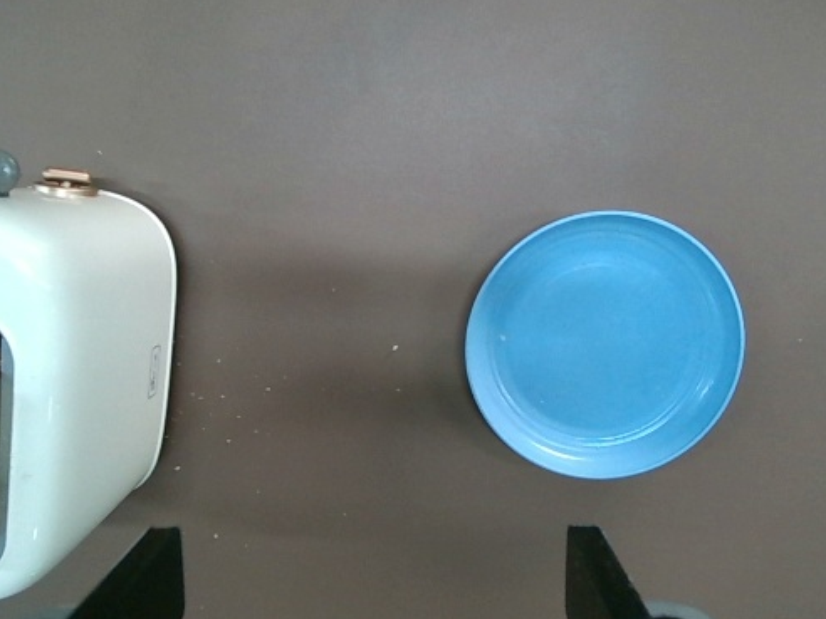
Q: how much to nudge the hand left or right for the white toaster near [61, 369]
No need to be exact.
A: Left by 177 millimeters
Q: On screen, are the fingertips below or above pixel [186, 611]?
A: Above
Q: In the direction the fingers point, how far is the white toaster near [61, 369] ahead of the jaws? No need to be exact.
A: 175 millimeters
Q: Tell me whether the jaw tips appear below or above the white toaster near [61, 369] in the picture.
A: Below
